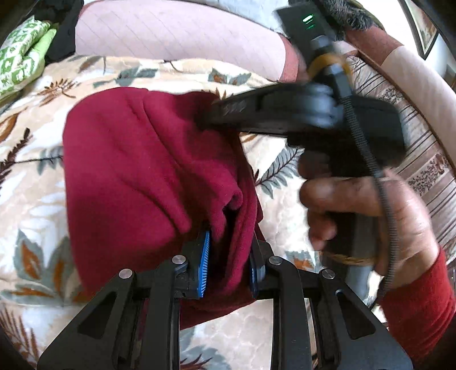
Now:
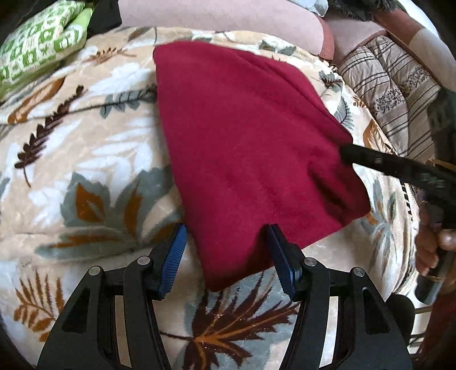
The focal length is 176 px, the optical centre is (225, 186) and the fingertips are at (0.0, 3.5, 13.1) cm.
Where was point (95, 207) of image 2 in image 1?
[34, 265]
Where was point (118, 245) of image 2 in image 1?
[52, 301]
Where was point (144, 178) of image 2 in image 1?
[67, 244]
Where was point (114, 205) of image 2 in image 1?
[47, 266]
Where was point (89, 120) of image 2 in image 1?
[29, 174]
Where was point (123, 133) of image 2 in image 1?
[53, 194]
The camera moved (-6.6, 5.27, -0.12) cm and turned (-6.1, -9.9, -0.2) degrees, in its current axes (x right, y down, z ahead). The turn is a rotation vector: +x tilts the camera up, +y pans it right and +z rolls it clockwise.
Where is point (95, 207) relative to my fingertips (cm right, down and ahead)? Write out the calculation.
Match in image 1: (34, 265)
Lens distortion: too large to triangulate
Estimated depth ≈ 12.6 cm
Right of the camera ≈ -11.8 cm
Down from the camera ≈ 1.9 cm
Offset = (right, down, depth) − fingertips = (-11.8, 1.9, 12.6) − (0.0, 3.5, 13.1) = (-11.8, -1.6, -0.5) cm
If I closed now, would that point be between the fingertips? no
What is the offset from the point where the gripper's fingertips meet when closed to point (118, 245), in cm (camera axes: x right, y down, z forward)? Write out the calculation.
Match in image 1: (52, 301)
Lens distortion: too large to triangulate
Estimated depth ≈ 11.4 cm
Right of the camera ≈ -8.4 cm
Down from the camera ≈ 4.6 cm
Offset = (right, down, depth) − fingertips = (-8.4, 4.6, 11.4) − (0.0, 3.5, 13.1) = (-8.4, 1.1, -1.7) cm
If I closed now, would that point be between the fingertips? no
